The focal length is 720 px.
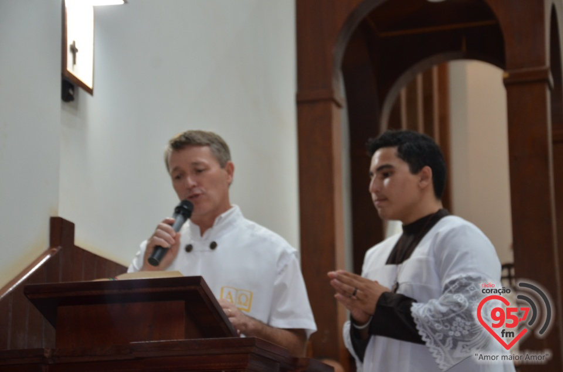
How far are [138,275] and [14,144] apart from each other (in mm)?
793

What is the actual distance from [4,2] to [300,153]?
126 inches

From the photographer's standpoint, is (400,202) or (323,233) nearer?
(400,202)

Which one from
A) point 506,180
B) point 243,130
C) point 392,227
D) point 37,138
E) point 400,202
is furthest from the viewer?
point 506,180

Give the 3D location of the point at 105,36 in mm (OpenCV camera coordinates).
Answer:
(-853, -730, 3486)

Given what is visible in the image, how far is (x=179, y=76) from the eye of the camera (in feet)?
13.7

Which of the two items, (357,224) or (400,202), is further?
(357,224)

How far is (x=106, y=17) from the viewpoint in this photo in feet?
11.5

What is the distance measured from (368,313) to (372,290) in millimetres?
104

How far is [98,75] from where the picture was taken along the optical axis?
11.2 ft

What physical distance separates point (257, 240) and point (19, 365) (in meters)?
1.42

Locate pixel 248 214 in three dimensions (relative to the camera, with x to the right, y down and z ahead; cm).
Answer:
(-22, 20, 495)

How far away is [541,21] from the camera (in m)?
5.31

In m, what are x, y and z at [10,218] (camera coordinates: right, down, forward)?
(-0.96, 0.11, 2.54)

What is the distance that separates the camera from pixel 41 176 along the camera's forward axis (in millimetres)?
2748

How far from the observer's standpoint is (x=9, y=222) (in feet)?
8.30

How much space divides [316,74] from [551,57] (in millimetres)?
2708

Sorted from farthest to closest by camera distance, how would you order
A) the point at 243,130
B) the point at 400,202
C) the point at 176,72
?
the point at 243,130, the point at 176,72, the point at 400,202

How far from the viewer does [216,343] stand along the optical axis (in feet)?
6.01

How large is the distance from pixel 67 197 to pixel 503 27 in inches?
145

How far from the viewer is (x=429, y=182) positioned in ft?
11.5

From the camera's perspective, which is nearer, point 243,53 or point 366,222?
point 243,53

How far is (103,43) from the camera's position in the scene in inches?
136
